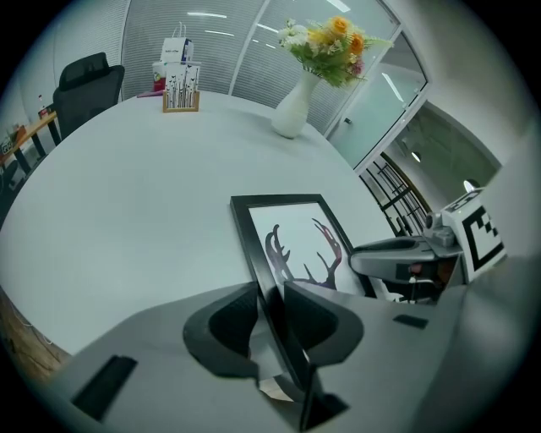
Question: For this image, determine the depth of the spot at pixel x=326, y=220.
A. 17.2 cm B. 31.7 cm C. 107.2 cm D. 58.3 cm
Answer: A

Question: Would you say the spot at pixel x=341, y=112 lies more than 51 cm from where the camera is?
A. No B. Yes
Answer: B

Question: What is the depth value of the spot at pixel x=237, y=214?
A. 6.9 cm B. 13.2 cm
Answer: B

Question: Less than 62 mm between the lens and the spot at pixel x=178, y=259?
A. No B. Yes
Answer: A

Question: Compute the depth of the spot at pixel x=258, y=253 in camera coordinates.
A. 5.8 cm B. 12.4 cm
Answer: B

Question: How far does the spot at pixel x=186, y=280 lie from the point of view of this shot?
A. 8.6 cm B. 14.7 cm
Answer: A

